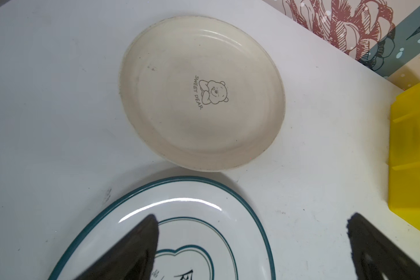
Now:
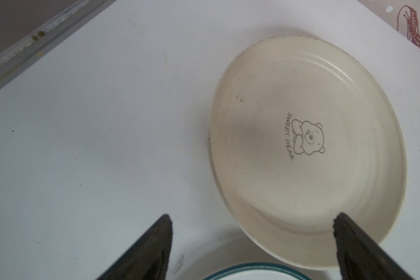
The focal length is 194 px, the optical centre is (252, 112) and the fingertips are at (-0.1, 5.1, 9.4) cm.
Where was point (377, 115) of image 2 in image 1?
[267, 72]
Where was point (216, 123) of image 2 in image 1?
[129, 85]
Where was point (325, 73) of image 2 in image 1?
[224, 45]
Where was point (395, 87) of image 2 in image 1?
[281, 53]
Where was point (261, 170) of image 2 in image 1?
[175, 118]
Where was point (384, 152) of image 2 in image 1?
[273, 95]
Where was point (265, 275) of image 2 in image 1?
[183, 187]
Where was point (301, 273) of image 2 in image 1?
[211, 179]
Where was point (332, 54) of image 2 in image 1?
[227, 30]
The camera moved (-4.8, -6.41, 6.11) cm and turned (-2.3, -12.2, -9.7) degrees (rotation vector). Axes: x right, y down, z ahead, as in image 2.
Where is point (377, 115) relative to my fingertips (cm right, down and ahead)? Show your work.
In image 1: (267, 72)
Lens distortion: small
Corrected for the turn = (267, 72) rotated by (2.3, 12.2, 9.7) degrees = (318, 69)
Parallax in x = 318 - 377 = -59 px
Pixels from centre = 318 - 252 = 66 px
Depth = (focal length * move right - pixels from centre * move ahead) / parallax = (194 * (-4.8) - 66 * 6.11) / (-59) = (-931.2 - 403.26) / (-59) = -1334.46 / (-59) = 22.6 cm
Right of the camera = (x - centre x) * depth / focal length = (377 - 252) * 22.6 / 194 = 14.6 cm
Down from the camera = (y - centre y) * depth / focal length = (115 - 112) * 22.6 / 194 = 0.3 cm
From the fingertips = (right, down, depth) - fingertips = (14.6, 0.3, 22.6) - (-0.1, 5.1, 9.4) = (14.7, -4.8, 13.2) cm
Would the fingertips close on that exact spot? no
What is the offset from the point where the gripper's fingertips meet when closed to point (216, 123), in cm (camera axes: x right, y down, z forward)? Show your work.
In image 1: (129, 85)
Lens distortion: small
Corrected for the turn = (129, 85) rotated by (2.3, 12.2, 9.7) degrees = (186, 65)
Parallax in y = 65 - 123 = -58 px
Pixels from centre = 65 - 112 = -47 px
Depth = (focal length * move down - pixels from centre * move ahead) / parallax = (194 * (-6.41) - (-47) * 6.11) / (-58) = (-1243.54 - (-287.17)) / (-58) = -956.37 / (-58) = 16.5 cm
Right of the camera = (x - centre x) * depth / focal length = (216 - 252) * 16.5 / 194 = -3.1 cm
Down from the camera = (y - centre y) * depth / focal length = (123 - 112) * 16.5 / 194 = 0.9 cm
From the fingertips = (right, down, depth) - fingertips = (-3.1, 0.9, 16.5) - (-0.1, 5.1, 9.4) = (-3.0, -4.2, 7.1) cm
Would the fingertips close on that exact spot? no
